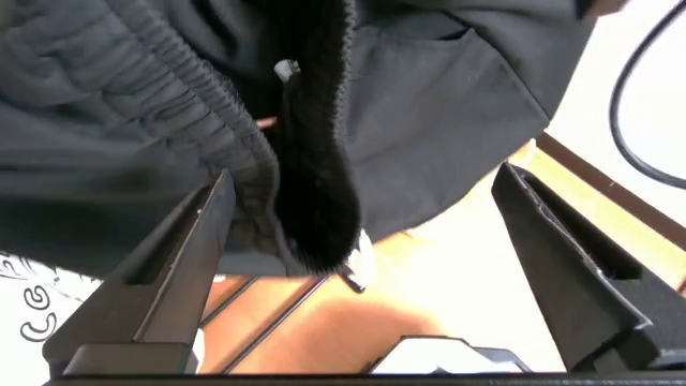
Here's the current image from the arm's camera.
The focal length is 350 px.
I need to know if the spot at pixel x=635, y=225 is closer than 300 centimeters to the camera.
yep
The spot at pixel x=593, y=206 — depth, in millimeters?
1389 millimeters
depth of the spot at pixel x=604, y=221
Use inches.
53 inches
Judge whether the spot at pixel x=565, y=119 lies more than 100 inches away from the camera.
nope
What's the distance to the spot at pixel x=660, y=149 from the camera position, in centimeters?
118 centimeters
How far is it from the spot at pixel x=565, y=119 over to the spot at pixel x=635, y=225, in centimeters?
50 centimeters
